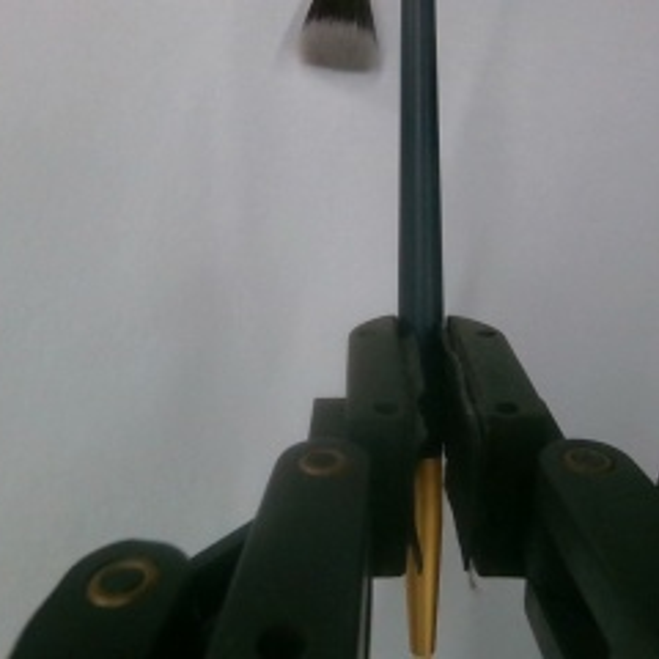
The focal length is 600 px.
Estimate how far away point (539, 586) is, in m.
0.074
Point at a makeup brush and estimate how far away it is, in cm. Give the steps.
Position in the image: (339, 34)
Edge pixels: (303, 35), (374, 35)
Size in pixels = 374 - 303 = 71 px
Physical size ≈ 2.3 cm
Distance = focal length · physical size / size in pixels = 600 · 2.3 / 71 = 19.4 cm
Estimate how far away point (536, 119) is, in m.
0.200
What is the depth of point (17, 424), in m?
0.171
